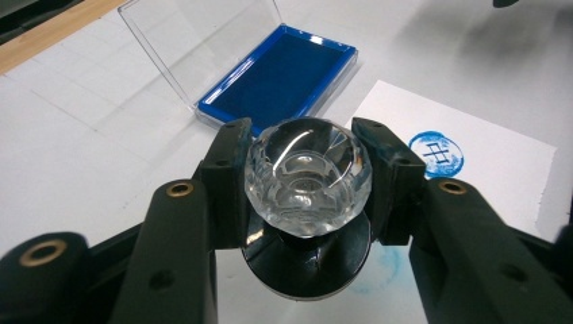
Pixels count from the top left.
Say which is nearer to the lens: point x=341, y=112 or point x=103, y=45. -> point x=341, y=112
Looking at this photo, is the table at x=81, y=155 farther from the camera than point x=497, y=30? -> no
Give the range difference of point x=326, y=56 relative to point x=231, y=259. Answer in mm. -> 85 millimeters
Which is the more faraway one, point x=369, y=300 or point x=419, y=58? -> point x=419, y=58
Judging from the image, how far is point x=103, y=45 from the table at x=81, y=155 (mm)? -> 158 millimeters
